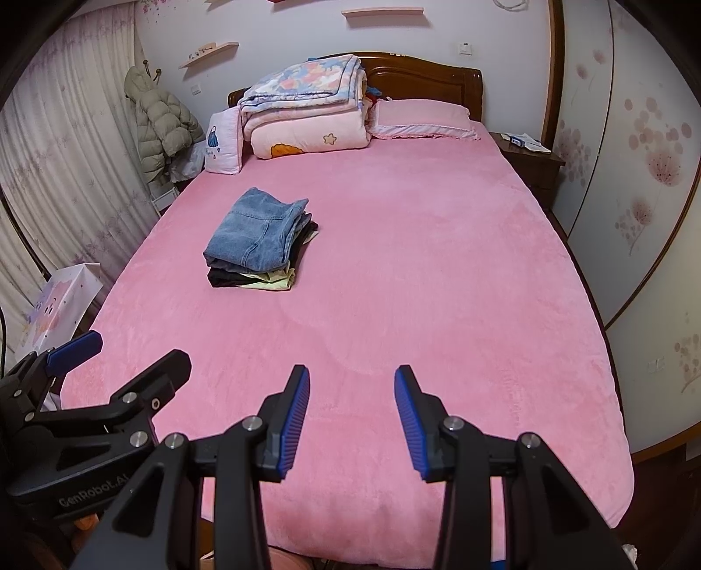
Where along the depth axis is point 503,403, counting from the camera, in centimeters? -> 42 centimeters
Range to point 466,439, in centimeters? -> 7 centimeters
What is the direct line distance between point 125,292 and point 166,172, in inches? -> 55 inches
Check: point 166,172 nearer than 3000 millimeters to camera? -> yes
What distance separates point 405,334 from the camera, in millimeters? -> 551 millimeters
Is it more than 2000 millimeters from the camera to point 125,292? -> no
